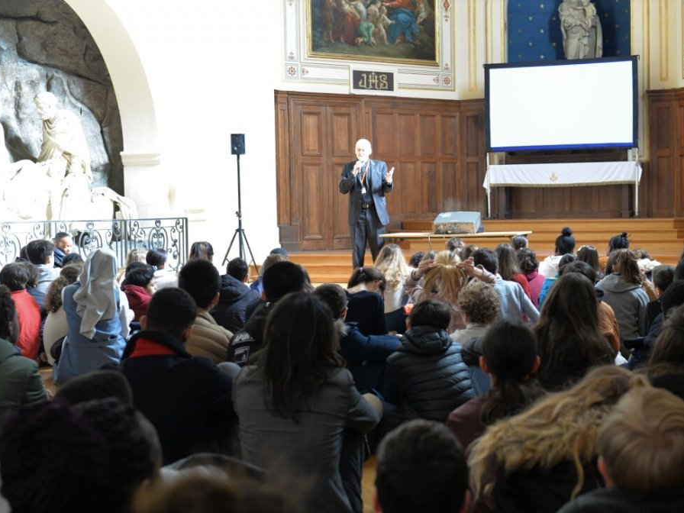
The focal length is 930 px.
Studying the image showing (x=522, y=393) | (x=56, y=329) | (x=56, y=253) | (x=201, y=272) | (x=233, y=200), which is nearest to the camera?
(x=522, y=393)

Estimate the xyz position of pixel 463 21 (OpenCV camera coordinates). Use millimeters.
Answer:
(1801, -3471, 13716)

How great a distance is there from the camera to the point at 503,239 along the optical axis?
12.0 metres

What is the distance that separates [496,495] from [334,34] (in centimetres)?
1133

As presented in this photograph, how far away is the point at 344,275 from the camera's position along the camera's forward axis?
11.4 metres

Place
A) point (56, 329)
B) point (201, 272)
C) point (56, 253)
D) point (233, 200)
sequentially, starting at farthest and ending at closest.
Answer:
point (233, 200) > point (56, 253) > point (56, 329) > point (201, 272)

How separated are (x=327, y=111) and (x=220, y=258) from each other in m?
2.72

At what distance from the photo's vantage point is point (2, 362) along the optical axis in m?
3.12

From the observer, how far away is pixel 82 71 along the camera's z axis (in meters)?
11.5

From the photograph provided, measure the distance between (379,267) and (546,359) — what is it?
2.76m

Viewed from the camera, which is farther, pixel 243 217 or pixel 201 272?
pixel 243 217

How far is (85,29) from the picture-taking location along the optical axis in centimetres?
1147

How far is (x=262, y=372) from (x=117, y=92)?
31.5ft

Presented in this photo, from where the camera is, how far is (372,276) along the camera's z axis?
4779 millimetres

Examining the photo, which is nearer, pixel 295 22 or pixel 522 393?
pixel 522 393

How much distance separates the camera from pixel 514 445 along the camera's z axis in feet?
6.75

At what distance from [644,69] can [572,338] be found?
11.2m

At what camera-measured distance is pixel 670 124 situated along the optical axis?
1313 cm

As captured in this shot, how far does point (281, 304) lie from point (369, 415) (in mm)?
415

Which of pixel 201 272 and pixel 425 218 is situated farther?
pixel 425 218

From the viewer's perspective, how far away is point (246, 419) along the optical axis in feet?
8.45

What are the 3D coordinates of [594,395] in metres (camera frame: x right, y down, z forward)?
(0.57, 0.31, 2.08)

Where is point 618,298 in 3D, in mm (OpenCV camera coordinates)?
(1539, 236, 5138)
